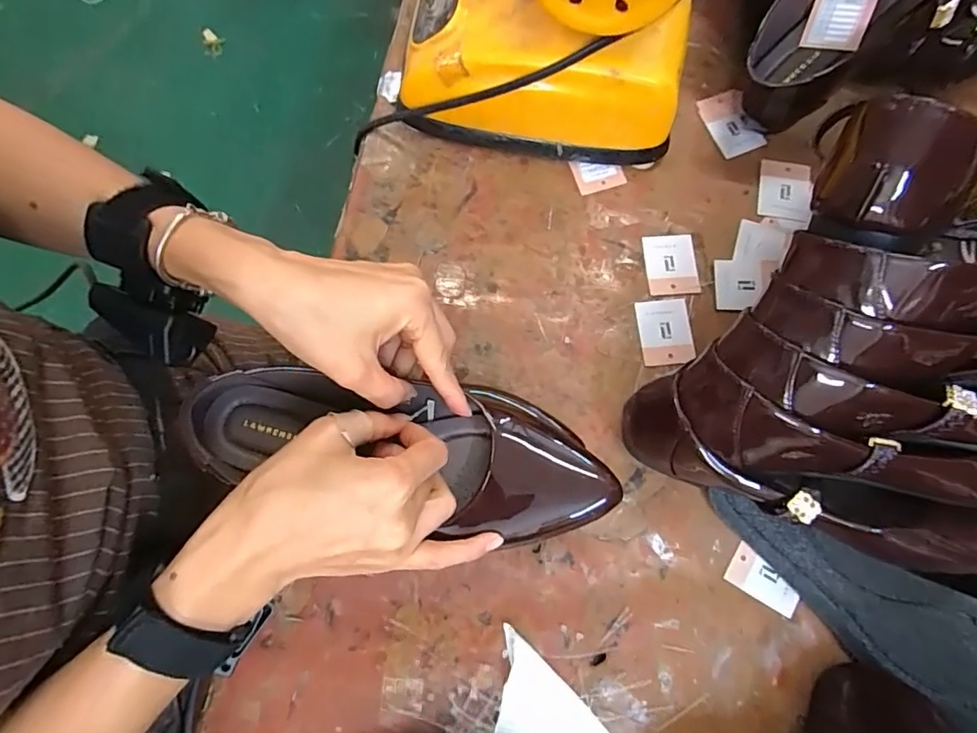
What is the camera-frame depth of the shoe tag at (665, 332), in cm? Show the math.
Edge pixels: (659, 299), (671, 365)
True size across the line of sight ≈ 5.1 cm
Size in the image = √((671 − 659)² + (365 − 299)²) = 67 px
Focal length ≈ 530 px
Depth = focal length × true size ÷ size in the image = 530 × 5.1 ÷ 67 = 40.3 cm
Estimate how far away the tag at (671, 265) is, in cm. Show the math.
Edge pixels: (671, 235), (671, 296)
True size across the line of sight ≈ 4.7 cm
Size in the image = 296 − 235 = 61 px
Depth = focal length × true size ÷ size in the image = 530 × 4.7 ÷ 61 = 40.8 cm
